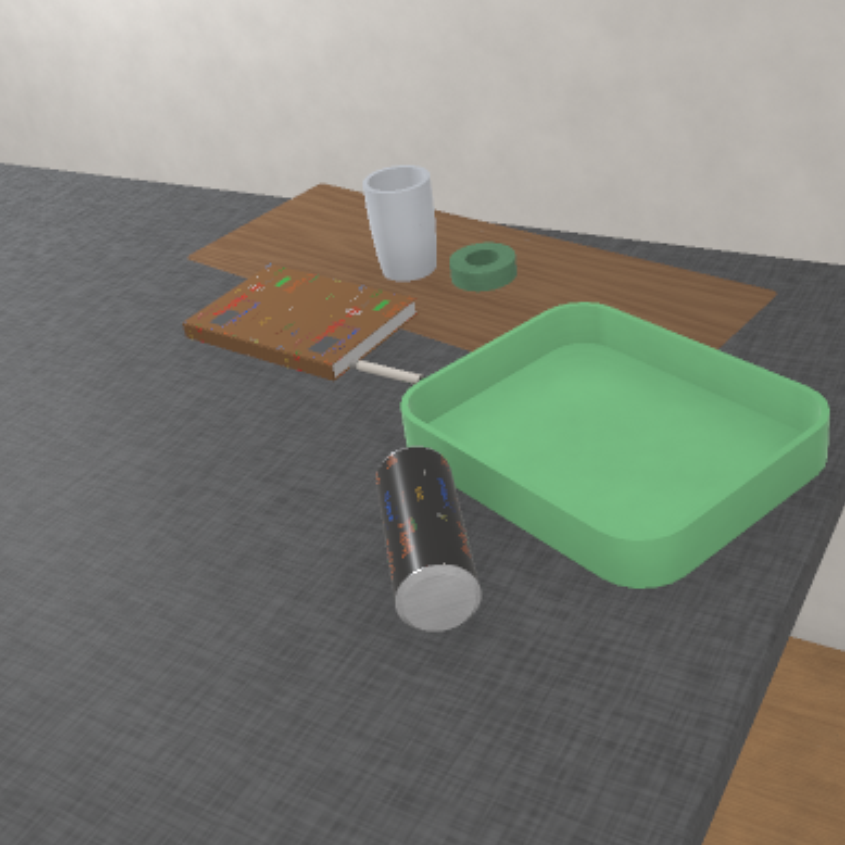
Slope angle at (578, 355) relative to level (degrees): 1°
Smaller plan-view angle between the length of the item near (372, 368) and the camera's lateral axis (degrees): 33°
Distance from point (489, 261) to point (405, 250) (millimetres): 83 millimeters
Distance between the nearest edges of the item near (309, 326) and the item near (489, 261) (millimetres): 55 millimeters
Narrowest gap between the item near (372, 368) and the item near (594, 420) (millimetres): 26 millimeters
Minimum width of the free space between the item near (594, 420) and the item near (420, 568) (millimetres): 10 millimeters
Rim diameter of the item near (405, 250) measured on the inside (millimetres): 54 millimeters
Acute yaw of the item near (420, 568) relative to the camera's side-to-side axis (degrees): 83°
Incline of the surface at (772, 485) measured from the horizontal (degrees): 90°
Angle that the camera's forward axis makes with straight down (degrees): 56°
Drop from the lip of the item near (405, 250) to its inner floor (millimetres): 92 millimeters
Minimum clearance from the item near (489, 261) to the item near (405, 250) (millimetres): 19 millimeters
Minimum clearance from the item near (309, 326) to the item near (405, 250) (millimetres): 41 millimeters
